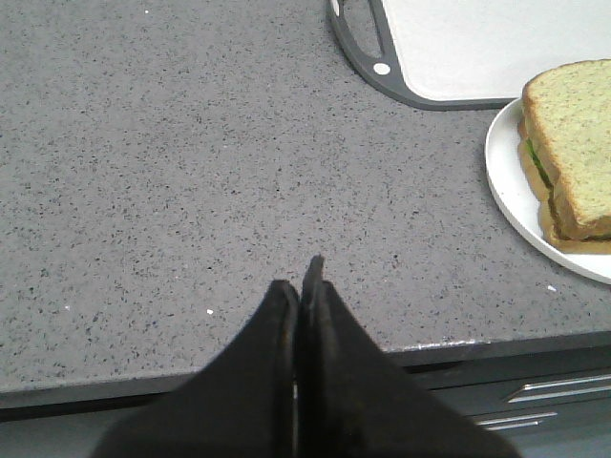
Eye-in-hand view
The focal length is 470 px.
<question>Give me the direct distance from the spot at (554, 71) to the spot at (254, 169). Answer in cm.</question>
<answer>24.2 centimetres</answer>
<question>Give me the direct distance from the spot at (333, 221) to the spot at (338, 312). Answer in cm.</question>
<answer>23.8 centimetres</answer>
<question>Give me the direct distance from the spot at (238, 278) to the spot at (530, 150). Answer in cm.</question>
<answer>23.9 centimetres</answer>
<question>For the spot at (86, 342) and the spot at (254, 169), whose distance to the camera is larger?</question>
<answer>the spot at (254, 169)</answer>
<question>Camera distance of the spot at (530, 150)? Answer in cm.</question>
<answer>35.8 centimetres</answer>
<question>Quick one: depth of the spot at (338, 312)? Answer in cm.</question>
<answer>10.3 centimetres</answer>
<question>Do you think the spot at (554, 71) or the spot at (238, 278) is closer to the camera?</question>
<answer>the spot at (238, 278)</answer>
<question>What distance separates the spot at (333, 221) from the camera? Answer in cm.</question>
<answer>34.1 centimetres</answer>
